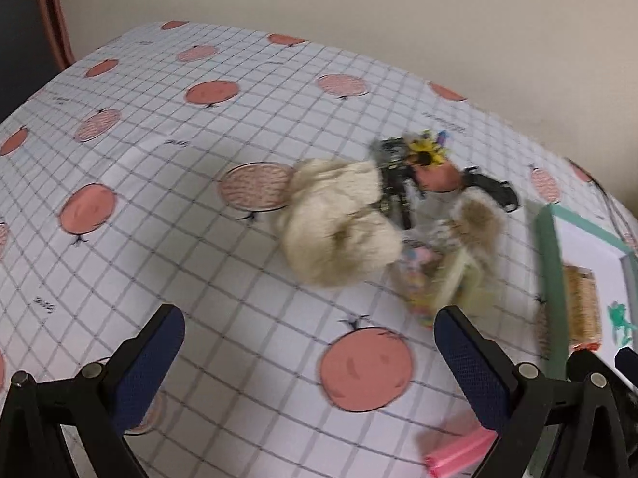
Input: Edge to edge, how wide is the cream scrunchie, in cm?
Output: 6.9 centimetres.
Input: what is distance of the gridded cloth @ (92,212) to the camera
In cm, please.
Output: 23.2 centimetres.
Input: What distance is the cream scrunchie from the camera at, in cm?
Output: 20.1 centimetres.
